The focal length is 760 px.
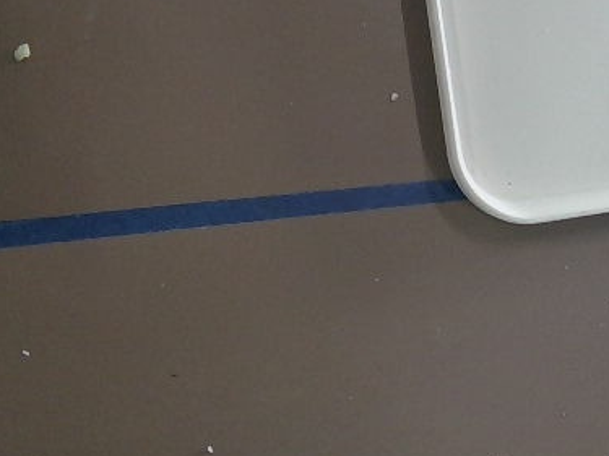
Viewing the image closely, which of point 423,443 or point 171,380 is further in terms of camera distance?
point 423,443

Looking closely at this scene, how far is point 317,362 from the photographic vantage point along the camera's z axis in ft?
1.01

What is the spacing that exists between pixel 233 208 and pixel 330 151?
0.152 feet

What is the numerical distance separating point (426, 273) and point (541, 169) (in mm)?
71

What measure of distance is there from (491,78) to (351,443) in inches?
6.50

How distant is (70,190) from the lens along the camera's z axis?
28.8cm

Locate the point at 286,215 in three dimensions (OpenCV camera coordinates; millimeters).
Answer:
(-7, -5, 305)

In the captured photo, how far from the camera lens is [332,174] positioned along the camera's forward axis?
31.0 centimetres

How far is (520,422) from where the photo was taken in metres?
0.33

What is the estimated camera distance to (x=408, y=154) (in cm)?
31.7

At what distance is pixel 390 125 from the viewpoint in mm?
315

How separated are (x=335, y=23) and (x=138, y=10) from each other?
7.9 cm

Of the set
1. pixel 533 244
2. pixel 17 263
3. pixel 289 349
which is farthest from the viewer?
pixel 533 244

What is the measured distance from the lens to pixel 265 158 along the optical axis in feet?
1.00

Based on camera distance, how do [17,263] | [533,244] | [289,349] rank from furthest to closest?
1. [533,244]
2. [289,349]
3. [17,263]

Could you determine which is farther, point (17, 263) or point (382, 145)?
point (382, 145)

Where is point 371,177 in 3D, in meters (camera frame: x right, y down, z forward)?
(0.028, -0.021, 0.313)

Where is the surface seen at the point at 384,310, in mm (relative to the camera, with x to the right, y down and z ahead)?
(33, 34, 313)

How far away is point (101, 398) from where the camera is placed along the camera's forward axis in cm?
28.9

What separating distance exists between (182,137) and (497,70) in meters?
0.14

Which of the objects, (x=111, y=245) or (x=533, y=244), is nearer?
(x=111, y=245)

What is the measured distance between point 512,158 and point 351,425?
0.434 feet

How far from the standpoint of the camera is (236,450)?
0.30 m
